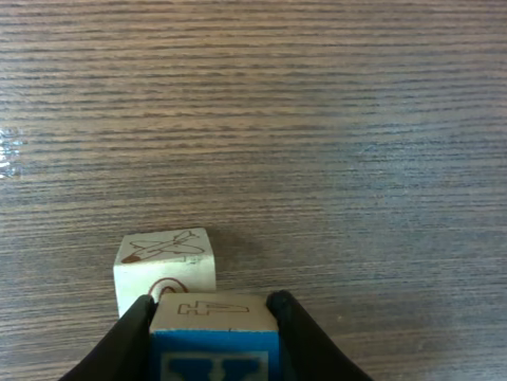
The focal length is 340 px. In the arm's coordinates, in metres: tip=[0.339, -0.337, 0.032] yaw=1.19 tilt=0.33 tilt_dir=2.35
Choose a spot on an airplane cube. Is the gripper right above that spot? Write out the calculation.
Airplane cube: pixel (165, 264)
Going straight down, the gripper lands at: (212, 312)
Error right in the image ≈ -0.013 m
Error up in the image ≈ 0.011 m
Image right, in the arm's axes = (cos(yaw), sin(yaw)) = (cos(1.19), sin(1.19)) = (0.372, 0.928)
Image up, in the arm's axes = (-sin(yaw), cos(yaw)) = (-0.928, 0.372)
Move = error right * image right + error up * image up = -0.013 * (0.372, 0.928) + 0.011 * (-0.928, 0.372) = (-0.015, -0.008) m
Target = tip + move = (0.339, -0.337) + (-0.015, -0.008) = (0.324, -0.345) m
Distance to move = sqrt((-0.015)^2 + (-0.008)^2) = 0.017 m
Lined up (within 0.02 m)? 0.017 < 0.02, so yes
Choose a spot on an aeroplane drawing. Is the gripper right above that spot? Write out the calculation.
Aeroplane drawing: pixel (150, 248)
Going straight down, the gripper lands at: (212, 312)
Error right in the image ≈ -0.018 m
Error up in the image ≈ 0.012 m
Image right, in the arm's axes = (cos(yaw), sin(yaw)) = (cos(1.19), sin(1.19)) = (0.372, 0.928)
Image up, in the arm's axes = (-sin(yaw), cos(yaw)) = (-0.928, 0.372)
Move = error right * image right + error up * image up = -0.018 * (0.372, 0.928) + 0.012 * (-0.928, 0.372) = (-0.018, -0.012) m
Target = tip + move = (0.339, -0.337) + (-0.018, -0.012) = (0.321, -0.349) m
Distance to move = sqrt((-0.018)^2 + (-0.012)^2) = 0.022 m
Lined up (within 0.02 m)? 0.022 >= 0.02, so no
